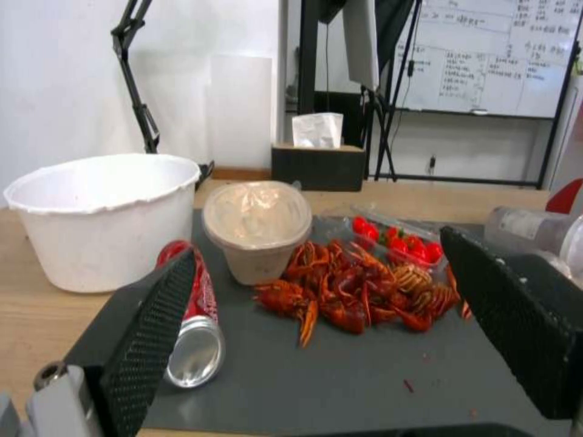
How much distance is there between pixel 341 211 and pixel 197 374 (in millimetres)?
429

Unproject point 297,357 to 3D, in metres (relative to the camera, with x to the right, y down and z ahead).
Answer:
(0.007, 0.103, 0.295)

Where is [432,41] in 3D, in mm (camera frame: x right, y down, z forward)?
(1118, -1062, 2311)

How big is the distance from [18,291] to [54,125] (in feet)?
1.95

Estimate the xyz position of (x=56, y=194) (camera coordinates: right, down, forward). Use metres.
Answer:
(-0.342, -0.029, 0.428)

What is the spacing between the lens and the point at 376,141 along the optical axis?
2.56m

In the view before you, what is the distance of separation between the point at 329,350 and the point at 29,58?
947 millimetres

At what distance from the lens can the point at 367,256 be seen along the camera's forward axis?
431 mm

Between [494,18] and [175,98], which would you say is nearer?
[175,98]

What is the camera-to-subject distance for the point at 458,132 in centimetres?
271.6

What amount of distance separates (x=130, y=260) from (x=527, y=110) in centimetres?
315.8

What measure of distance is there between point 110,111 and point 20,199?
498mm

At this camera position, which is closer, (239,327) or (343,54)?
(239,327)

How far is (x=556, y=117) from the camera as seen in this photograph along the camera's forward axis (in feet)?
8.28

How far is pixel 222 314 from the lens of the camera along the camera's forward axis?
343 millimetres

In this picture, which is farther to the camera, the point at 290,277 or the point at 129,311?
the point at 290,277

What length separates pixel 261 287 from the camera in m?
0.37

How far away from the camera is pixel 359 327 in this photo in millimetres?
320

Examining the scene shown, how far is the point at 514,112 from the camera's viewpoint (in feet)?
8.15

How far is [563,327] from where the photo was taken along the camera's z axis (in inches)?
2.67

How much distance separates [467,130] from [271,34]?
2610mm

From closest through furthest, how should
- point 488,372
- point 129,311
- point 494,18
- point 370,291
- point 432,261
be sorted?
point 129,311 → point 488,372 → point 370,291 → point 432,261 → point 494,18

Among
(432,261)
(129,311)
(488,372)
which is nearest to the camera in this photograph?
(129,311)
